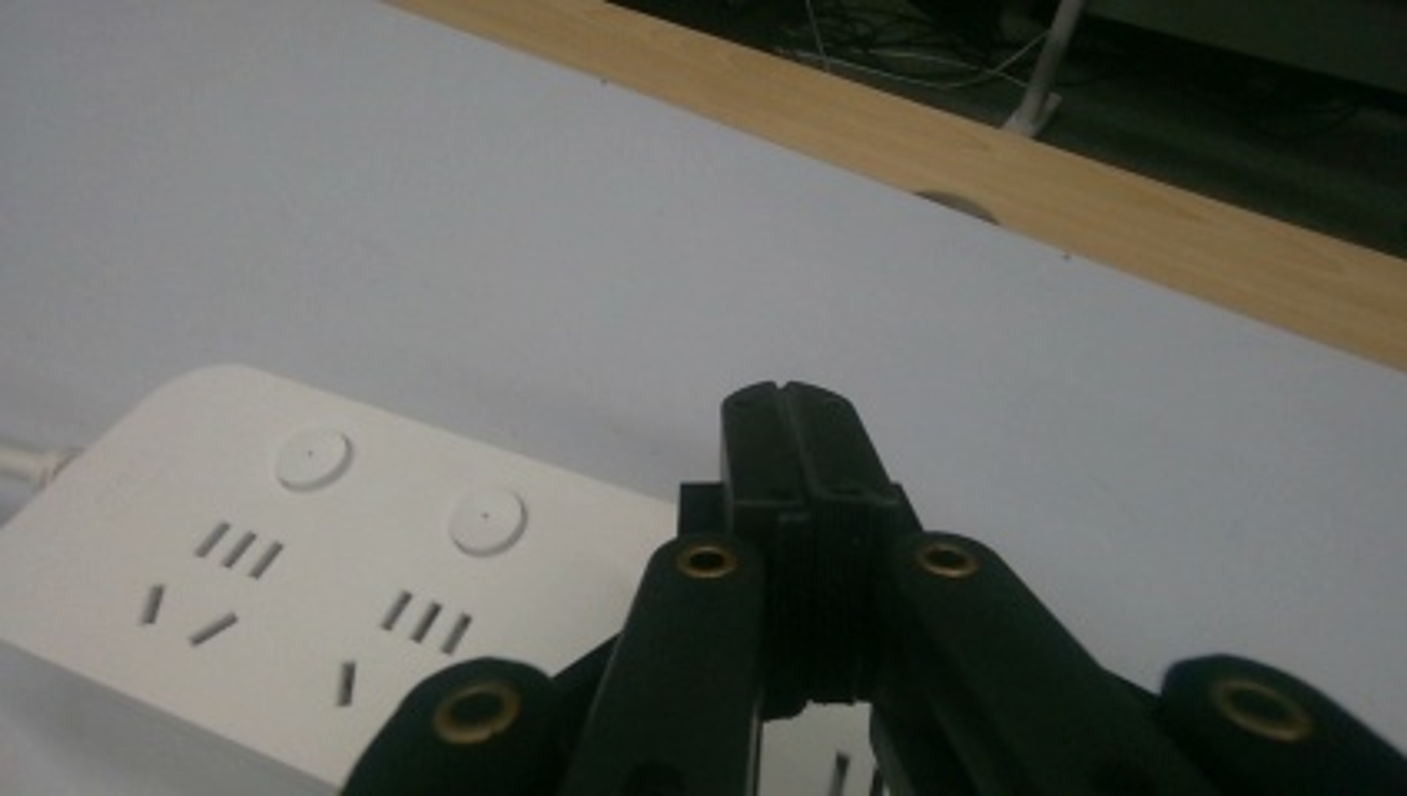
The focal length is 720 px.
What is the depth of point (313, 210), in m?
0.25
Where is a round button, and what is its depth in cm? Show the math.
Pixel: (313, 456)
Edge pixels: (277, 459), (350, 459)
Apparent size = 350 − 277 = 73 px
True size ≈ 1.5 cm
Depth = focal length × true size ÷ apparent size = 720 × 1.5 ÷ 73 = 14.8 cm
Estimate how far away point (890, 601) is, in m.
0.07
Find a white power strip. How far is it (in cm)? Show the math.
Pixel: (287, 548)
Edge pixels: (264, 753), (375, 412)
Apparent size = √((375 − 264)² + (753 − 412)²) = 359 px
True size ≈ 6.8 cm
Depth = focal length × true size ÷ apparent size = 720 × 6.8 ÷ 359 = 13.6 cm
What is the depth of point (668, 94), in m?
0.32
